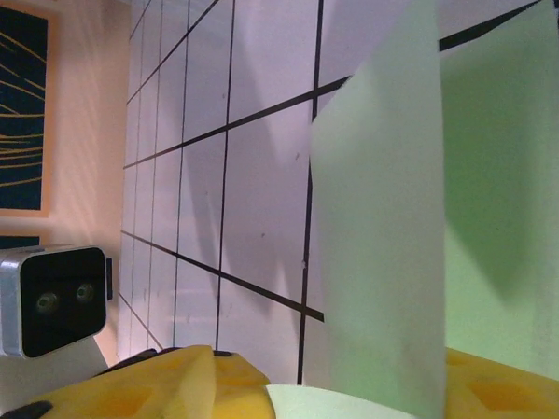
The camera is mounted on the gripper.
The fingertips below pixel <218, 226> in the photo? yes
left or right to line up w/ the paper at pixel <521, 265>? right
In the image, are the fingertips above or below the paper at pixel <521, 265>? below
